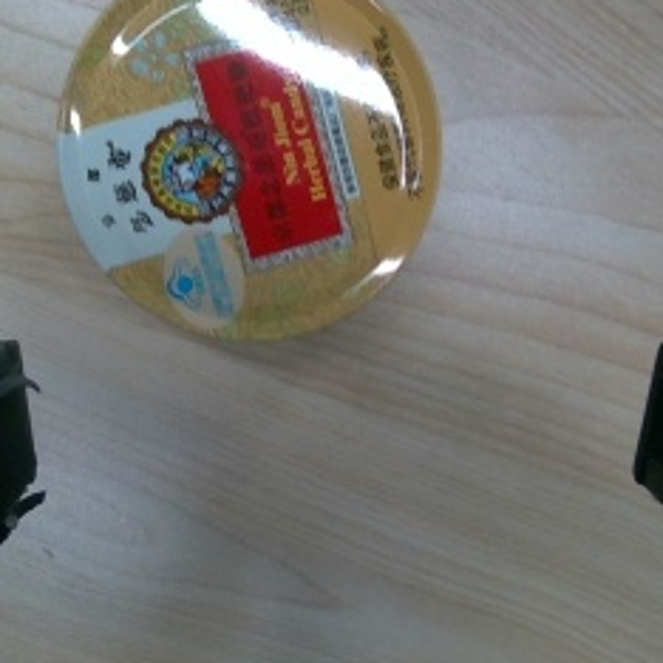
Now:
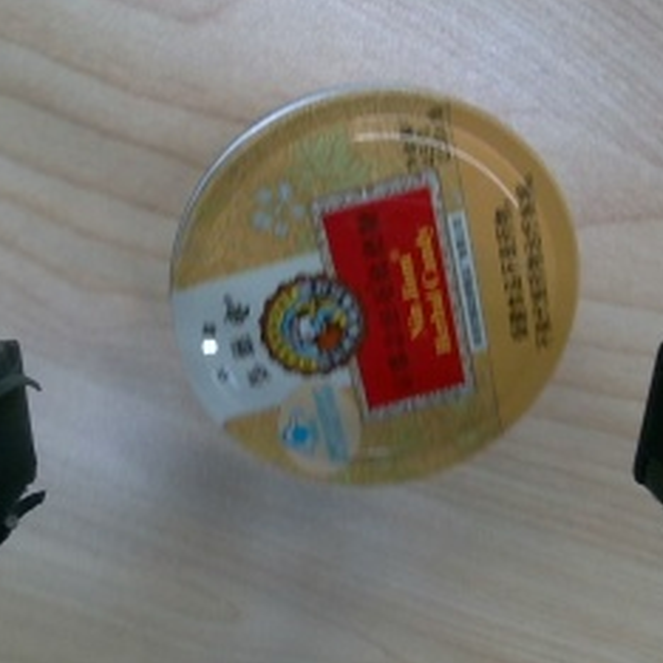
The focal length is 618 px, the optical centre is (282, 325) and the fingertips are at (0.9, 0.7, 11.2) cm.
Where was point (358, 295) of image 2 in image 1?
[233, 141]
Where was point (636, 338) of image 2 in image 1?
[526, 233]
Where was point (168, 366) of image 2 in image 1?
[71, 258]
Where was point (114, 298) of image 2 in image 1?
[23, 186]
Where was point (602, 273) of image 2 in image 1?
[484, 166]
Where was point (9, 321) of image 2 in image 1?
out of view
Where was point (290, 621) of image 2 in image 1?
[204, 544]
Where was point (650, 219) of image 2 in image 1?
[525, 115]
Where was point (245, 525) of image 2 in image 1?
[153, 431]
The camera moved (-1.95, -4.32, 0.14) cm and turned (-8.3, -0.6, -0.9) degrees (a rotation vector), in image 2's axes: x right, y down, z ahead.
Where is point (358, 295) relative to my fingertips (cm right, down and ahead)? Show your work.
In image 1: (233, 141)
Lens distortion: small
Corrected for the turn = (233, 141) rotated by (8.3, 0.6, 0.9) degrees = (241, 38)
Parallax in y = 38 - 295 = -257 px
Pixels from centre = 38 - 325 = -287 px
Depth = (focal length × move down - pixels from centre × move ahead) / parallax = (618 × (-4.32) - (-287) × 0.14) / (-257) = (-2669.76 - (-40.18)) / (-257) = -2629.58 / (-257) = 10.2 cm
Right of the camera = (x - centre x) × depth / focal length = (358 - 282) × 10.2 / 618 = 1.3 cm
Down from the camera = (y - centre y) × depth / focal length = (295 - 325) × 10.2 / 618 = -0.5 cm
From the fingertips = (right, down, depth) - fingertips = (1.3, -0.5, 10.2) - (0.9, 0.7, 11.2) = (0.4, -1.2, -1.0) cm
Between the fingers? maybe
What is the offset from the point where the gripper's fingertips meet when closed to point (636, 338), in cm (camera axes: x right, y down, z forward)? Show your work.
In image 1: (526, 233)
Lens distortion: small
Corrected for the turn = (526, 233) rotated by (8.3, 0.6, 0.9) degrees = (544, 142)
Parallax in y = 142 - 338 = -196 px
Pixels from centre = 142 - 325 = -183 px
Depth = (focal length × move down - pixels from centre × move ahead) / parallax = (618 × (-4.32) - (-183) × 0.14) / (-196) = (-2669.76 - (-25.62)) / (-196) = -2644.14 / (-196) = 13.5 cm
Right of the camera = (x - centre x) × depth / focal length = (636 - 282) × 13.5 / 618 = 7.7 cm
Down from the camera = (y - centre y) × depth / focal length = (338 - 325) × 13.5 / 618 = 0.3 cm
From the fingertips = (right, down, depth) - fingertips = (7.7, 0.3, 13.5) - (0.9, 0.7, 11.2) = (6.8, -0.4, 2.3) cm
Between the fingers? no
